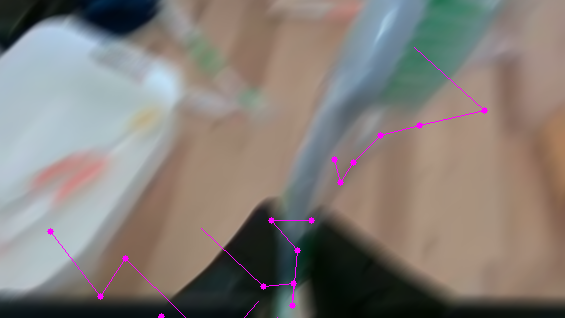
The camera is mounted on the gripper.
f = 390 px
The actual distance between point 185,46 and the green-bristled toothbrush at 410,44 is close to 37.9 cm.
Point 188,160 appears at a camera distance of 36.2 cm.
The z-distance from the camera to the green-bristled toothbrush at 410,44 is 7.7 cm.
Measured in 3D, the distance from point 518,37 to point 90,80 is 52.0 cm.
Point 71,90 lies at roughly 35.1 cm from the camera.
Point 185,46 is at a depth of 41.7 cm.
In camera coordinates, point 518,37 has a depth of 51.8 cm.
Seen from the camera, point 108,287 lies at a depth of 30.3 cm.
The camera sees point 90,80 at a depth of 34.9 cm.
